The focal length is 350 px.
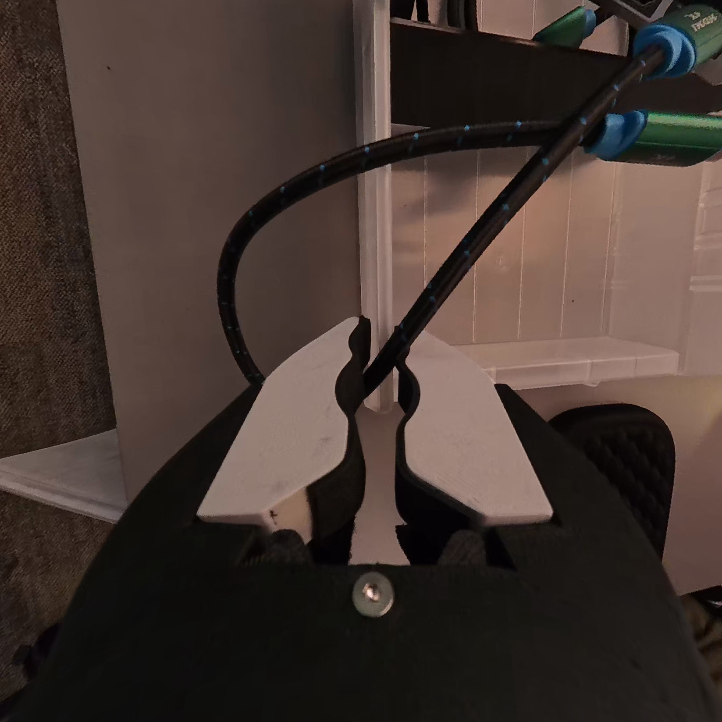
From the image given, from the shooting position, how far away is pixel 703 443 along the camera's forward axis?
0.944ft

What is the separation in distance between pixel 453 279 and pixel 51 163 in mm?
1023

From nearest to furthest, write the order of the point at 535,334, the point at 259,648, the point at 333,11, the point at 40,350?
1. the point at 259,648
2. the point at 333,11
3. the point at 535,334
4. the point at 40,350

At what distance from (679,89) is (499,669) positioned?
0.720ft

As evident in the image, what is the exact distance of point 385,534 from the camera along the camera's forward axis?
25.0 cm

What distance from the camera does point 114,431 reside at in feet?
1.781

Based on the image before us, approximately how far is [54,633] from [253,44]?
132.1 centimetres

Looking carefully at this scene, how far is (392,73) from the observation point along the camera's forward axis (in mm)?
136

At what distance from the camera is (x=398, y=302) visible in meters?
0.214

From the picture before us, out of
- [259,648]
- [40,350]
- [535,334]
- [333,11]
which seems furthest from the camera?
[40,350]

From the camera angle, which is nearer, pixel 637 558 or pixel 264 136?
pixel 637 558

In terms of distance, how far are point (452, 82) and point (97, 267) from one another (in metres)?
0.191

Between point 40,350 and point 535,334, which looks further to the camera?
point 40,350

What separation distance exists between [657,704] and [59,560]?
50.19 inches

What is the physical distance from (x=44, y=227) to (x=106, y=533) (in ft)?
2.407

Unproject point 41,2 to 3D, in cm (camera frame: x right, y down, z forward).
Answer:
(-62.0, -70.8, 71.3)

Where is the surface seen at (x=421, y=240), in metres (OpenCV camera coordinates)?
(0.039, -0.076, 0.213)

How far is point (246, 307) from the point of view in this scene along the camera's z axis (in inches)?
8.06

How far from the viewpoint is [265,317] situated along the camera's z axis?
0.207 m

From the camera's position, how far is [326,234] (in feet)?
0.668

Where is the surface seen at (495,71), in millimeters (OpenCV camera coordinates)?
(57, -121, 138)

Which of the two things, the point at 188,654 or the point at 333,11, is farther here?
the point at 333,11

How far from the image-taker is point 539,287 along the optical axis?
232 mm
